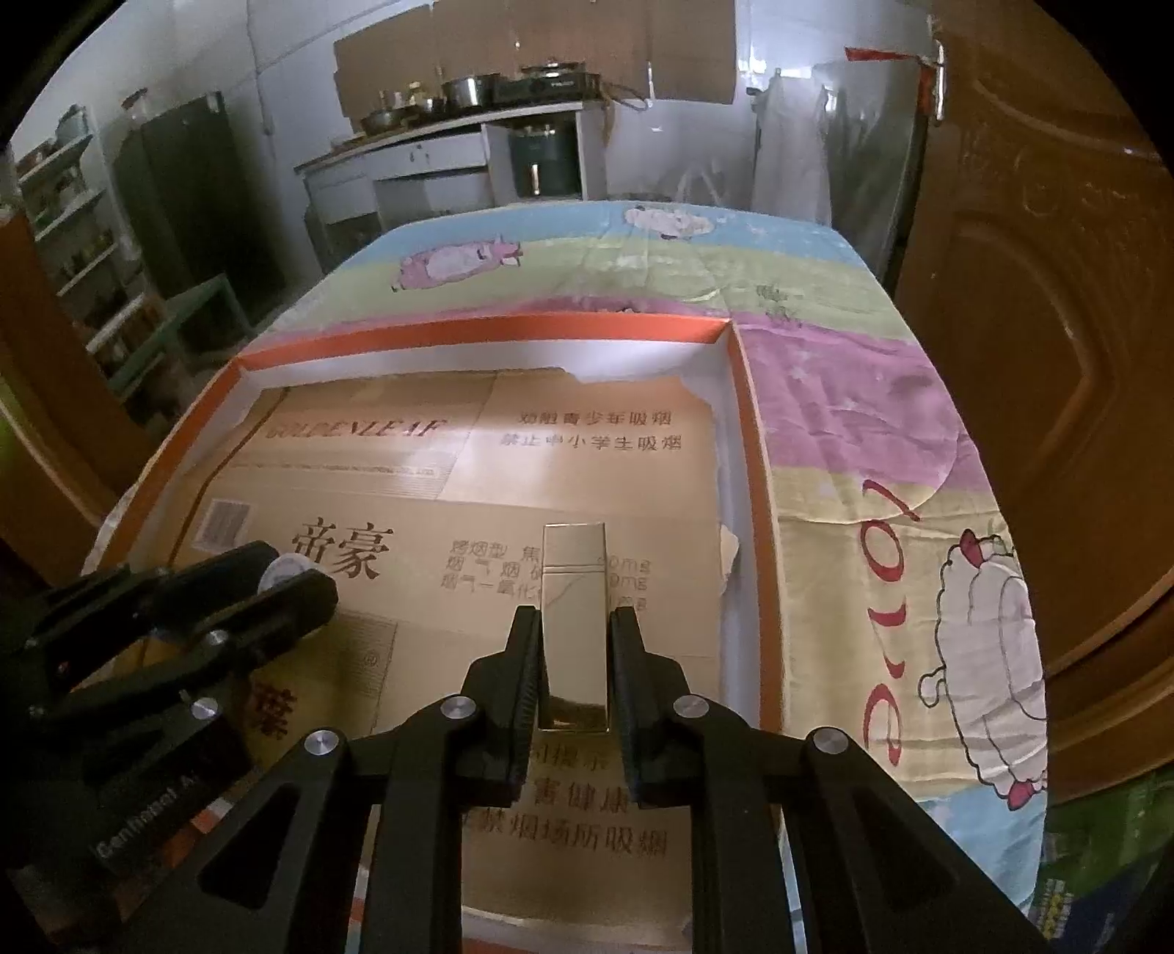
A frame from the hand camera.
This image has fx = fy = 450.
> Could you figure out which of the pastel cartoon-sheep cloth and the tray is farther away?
the pastel cartoon-sheep cloth
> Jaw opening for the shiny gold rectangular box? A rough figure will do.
about 16 mm
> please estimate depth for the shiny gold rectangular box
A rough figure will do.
about 113 mm
